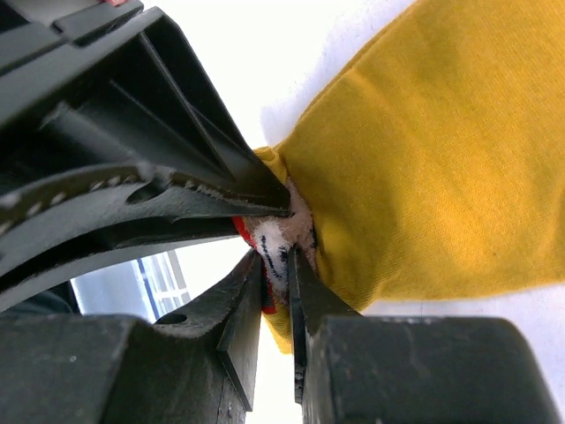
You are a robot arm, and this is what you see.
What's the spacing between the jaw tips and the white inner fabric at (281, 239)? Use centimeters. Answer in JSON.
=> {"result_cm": 2.2}
